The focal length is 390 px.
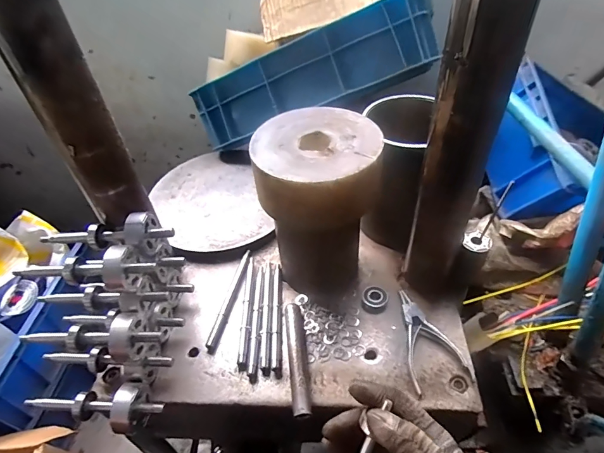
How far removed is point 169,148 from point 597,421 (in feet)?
3.558

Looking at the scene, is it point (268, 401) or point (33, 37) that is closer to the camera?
point (33, 37)

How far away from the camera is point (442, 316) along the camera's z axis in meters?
0.516

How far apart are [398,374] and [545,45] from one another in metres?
1.036

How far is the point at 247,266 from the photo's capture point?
58.2 cm

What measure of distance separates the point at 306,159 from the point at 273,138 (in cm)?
5.9

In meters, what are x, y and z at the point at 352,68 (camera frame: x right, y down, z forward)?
(0.083, -0.259, 0.642)

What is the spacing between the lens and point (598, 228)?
1.503 ft

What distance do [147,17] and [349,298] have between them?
0.789m

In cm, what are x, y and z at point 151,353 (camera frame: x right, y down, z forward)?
(-18.3, 15.4, 47.6)

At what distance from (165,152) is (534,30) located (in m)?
1.070

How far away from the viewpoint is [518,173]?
708mm

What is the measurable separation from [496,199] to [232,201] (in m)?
0.483

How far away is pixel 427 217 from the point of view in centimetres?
47.5

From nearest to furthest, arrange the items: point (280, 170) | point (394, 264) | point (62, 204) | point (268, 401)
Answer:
point (280, 170), point (268, 401), point (394, 264), point (62, 204)

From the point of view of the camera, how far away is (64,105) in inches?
15.09

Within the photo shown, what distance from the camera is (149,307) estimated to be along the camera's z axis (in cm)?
48.0

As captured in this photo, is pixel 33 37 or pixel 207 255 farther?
pixel 207 255

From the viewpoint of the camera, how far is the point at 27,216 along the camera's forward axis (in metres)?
0.848

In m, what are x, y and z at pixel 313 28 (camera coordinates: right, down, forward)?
(0.018, -0.329, 0.654)

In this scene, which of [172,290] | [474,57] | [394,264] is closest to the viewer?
[474,57]

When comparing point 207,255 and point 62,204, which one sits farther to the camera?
point 62,204

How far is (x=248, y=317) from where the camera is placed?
20.50 inches
